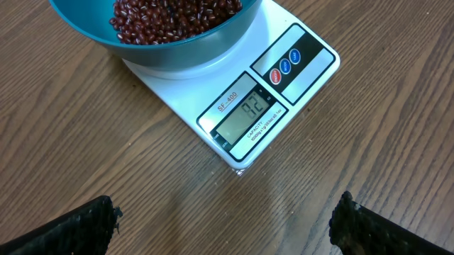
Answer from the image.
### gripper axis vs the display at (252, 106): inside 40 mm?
Yes.

